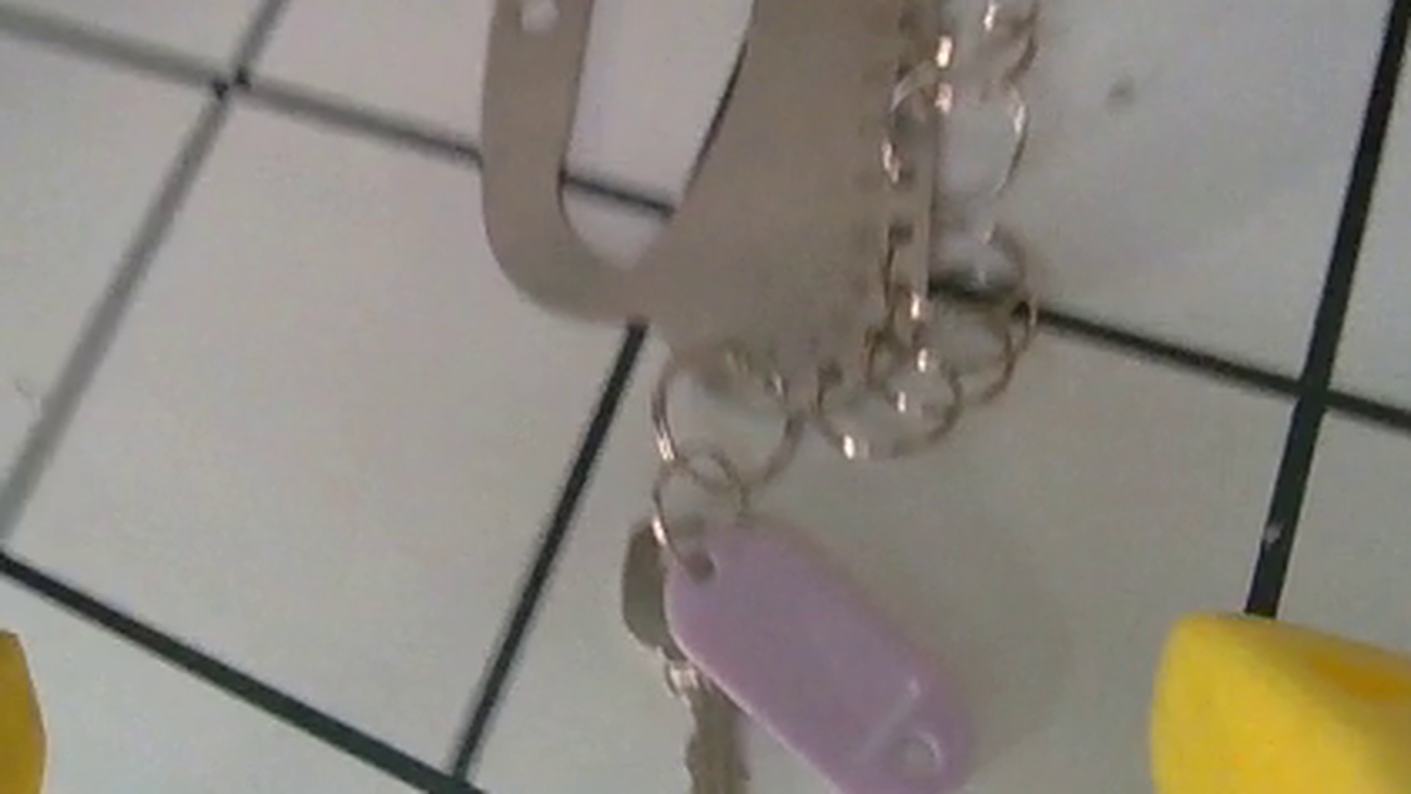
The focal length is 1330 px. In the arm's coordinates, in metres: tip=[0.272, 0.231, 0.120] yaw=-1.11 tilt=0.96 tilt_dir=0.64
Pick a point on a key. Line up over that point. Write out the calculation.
Key: at (715, 725)
Spot straight below the gripper: (791, 785)
Error right in the image ~ -0.010 m
Error up in the image ~ 0.009 m
Image right, in the arm's axes = (cos(yaw), sin(yaw)) = (cos(-1.11), sin(-1.11)) = (0.445, -0.896)
Image up, in the arm's axes = (-sin(yaw), cos(yaw)) = (0.896, 0.445)
Move = error right * image right + error up * image up = -0.010 * (0.445, -0.896) + 0.009 * (0.896, 0.445) = (0.004, 0.013) m
Goal = tip + move = (0.272, 0.231) + (0.004, 0.013) = (0.276, 0.244) m
Distance to move = sqrt(0.004**2 + 0.013**2) = 0.014 m
Lined up before the move (within 0.02 m)? 0.014 < 0.02, so yes
